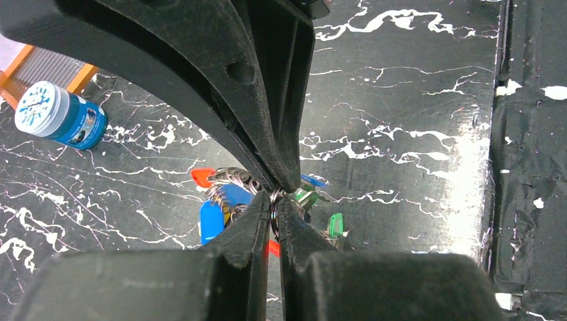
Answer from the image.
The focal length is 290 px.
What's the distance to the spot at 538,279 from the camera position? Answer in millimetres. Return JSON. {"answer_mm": 195}
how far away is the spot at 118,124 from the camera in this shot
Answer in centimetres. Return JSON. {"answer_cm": 37.5}
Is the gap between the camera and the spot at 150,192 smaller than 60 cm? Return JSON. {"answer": true}
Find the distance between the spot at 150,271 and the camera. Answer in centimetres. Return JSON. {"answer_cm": 3.1}
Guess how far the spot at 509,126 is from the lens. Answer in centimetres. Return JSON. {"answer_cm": 22.8}
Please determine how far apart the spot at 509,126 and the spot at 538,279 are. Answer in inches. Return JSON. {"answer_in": 4.5}
